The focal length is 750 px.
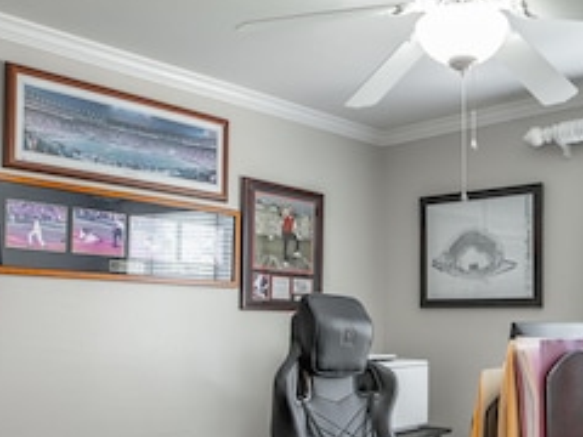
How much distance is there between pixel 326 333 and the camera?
2588mm

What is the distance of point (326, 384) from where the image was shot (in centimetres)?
263

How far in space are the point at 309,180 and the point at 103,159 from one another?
4.10 ft

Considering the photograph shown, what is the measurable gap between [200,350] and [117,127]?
3.59 feet

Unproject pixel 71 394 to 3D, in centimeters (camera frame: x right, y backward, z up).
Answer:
(-90, -320, -75)

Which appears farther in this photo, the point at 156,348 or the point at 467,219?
the point at 467,219

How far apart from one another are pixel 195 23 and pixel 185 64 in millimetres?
492

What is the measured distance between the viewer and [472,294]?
13.5ft

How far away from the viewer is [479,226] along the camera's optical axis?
413cm

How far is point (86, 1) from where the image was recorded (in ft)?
9.85

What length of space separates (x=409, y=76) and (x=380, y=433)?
1.78m

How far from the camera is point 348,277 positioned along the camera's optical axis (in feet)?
14.5

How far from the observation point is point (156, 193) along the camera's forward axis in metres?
3.56

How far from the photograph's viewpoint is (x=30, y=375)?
3.10m

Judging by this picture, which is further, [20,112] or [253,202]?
[253,202]

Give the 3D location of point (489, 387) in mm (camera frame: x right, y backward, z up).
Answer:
(393, -1416, -335)

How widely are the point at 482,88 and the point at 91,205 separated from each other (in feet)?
6.51

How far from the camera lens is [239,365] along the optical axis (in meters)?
3.82

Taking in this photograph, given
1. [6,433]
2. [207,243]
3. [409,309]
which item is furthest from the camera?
[409,309]

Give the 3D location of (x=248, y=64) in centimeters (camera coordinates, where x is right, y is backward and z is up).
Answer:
(-17, -357, 68)

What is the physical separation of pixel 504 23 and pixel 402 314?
263 centimetres

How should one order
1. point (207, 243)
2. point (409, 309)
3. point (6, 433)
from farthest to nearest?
point (409, 309) → point (207, 243) → point (6, 433)
